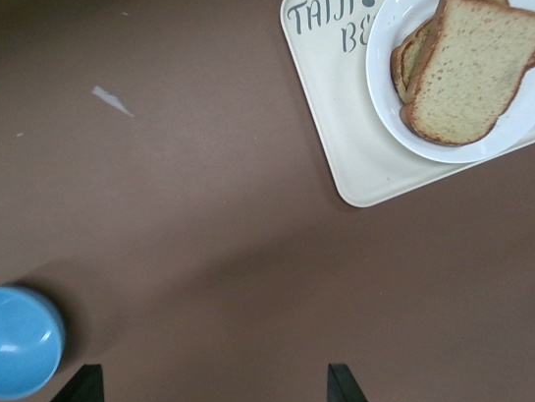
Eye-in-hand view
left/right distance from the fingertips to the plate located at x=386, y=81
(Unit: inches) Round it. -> 7 inches right.
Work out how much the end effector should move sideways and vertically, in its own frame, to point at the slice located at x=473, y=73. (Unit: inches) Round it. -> Go 10 inches right and 8 inches up.
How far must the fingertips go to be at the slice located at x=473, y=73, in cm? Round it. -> It's 41 centimeters.
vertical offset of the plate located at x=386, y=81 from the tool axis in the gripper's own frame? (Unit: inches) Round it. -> Move 8 inches up.
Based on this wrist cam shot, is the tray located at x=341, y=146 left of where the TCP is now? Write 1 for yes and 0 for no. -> 0
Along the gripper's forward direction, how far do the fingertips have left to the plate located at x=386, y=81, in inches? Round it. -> Around 12 inches to go.
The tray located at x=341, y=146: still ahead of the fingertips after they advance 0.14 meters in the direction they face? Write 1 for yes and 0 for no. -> 1
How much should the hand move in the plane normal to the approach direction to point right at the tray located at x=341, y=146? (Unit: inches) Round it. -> Move the gripper 5 inches right and 5 inches up.
